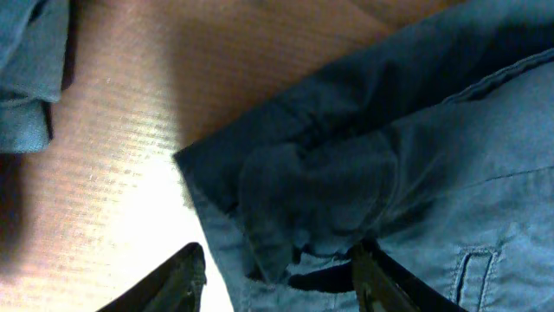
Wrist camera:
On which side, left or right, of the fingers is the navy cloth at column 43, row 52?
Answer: My answer: left.
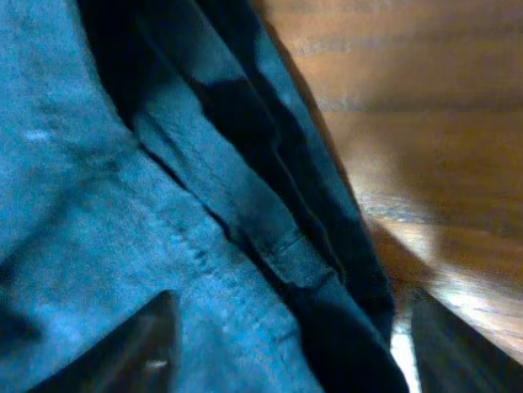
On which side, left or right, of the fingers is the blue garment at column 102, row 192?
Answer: My answer: left.
